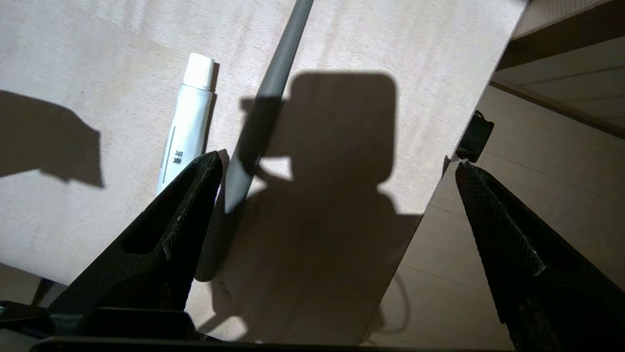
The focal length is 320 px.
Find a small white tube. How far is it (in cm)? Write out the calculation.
Position in the image: (188, 122)
Edges: (172, 122), (209, 130)
Size in the image = sqrt((209 - 172)**2 + (130 - 122)**2) = 38 px
True size ~ 1.4 cm
Distance = focal length * true size / size in the image = 320 * 1.4 / 38 = 11.8 cm
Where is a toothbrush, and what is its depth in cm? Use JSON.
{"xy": [274, 83], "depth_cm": 13.3}
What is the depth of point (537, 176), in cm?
91.5
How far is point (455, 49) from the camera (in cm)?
13.5
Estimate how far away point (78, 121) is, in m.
0.131
